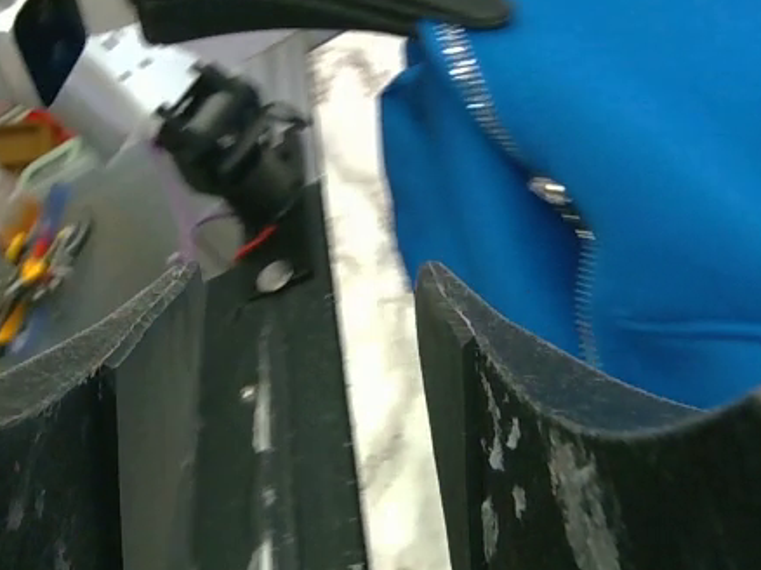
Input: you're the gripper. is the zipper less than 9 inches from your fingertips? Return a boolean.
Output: true
